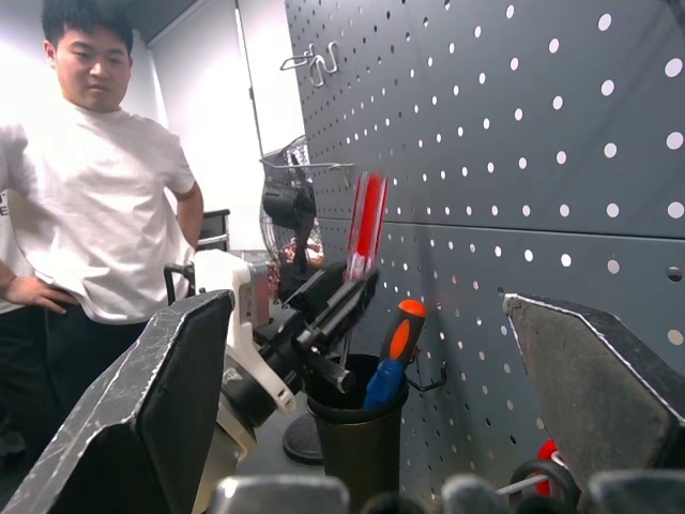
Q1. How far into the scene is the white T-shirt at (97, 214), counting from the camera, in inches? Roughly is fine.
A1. Close to 38 in.

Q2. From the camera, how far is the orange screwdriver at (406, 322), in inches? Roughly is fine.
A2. Depth: 13 in.

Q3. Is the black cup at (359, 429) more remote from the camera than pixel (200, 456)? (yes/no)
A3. Yes.

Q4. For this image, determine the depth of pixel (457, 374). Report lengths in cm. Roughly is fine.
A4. 33 cm, roughly.

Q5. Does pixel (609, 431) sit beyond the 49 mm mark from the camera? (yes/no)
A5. Yes.

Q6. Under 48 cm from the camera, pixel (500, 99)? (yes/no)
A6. Yes.

